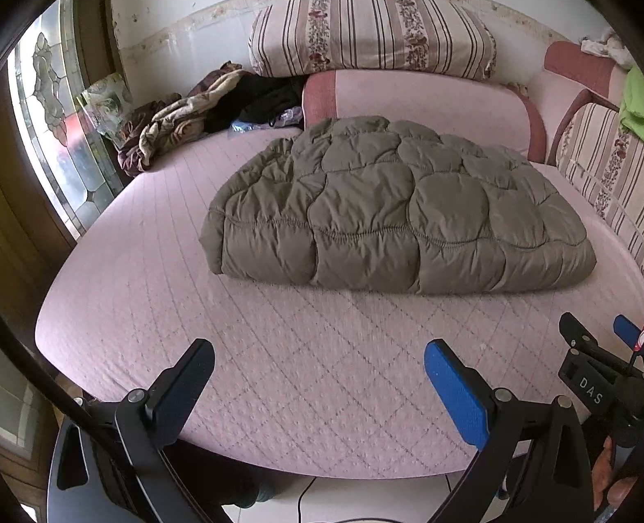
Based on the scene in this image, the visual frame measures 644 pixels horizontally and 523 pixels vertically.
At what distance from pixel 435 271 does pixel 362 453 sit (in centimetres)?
17.7

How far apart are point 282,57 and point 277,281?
70.7cm

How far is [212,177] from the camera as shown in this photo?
50.7 centimetres

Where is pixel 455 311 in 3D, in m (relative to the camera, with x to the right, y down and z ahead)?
(0.144, 0.053, 0.241)

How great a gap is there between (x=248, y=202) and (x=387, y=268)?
0.15 meters

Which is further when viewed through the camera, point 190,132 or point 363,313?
point 190,132

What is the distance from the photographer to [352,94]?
58.5cm

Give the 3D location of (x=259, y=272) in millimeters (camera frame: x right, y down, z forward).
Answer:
(-62, 11, 245)

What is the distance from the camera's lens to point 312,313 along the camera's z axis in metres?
0.26

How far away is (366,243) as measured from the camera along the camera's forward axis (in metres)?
0.22

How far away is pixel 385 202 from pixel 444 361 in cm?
16.9

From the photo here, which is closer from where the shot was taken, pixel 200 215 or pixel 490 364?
pixel 490 364

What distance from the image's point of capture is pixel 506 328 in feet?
0.71

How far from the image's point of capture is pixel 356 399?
0.19 meters

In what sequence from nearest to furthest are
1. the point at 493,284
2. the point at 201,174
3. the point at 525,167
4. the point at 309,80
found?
the point at 493,284 < the point at 525,167 < the point at 201,174 < the point at 309,80

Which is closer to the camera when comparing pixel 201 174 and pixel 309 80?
pixel 201 174

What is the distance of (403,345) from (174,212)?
453mm

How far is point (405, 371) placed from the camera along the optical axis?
0.665 feet

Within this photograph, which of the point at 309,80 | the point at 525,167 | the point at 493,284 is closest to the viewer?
the point at 493,284

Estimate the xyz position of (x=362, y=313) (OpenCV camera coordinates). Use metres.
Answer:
(0.041, 0.053, 0.251)

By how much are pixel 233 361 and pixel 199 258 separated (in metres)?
0.17

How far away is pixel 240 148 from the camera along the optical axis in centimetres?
60.5

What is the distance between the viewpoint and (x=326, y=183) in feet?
0.85
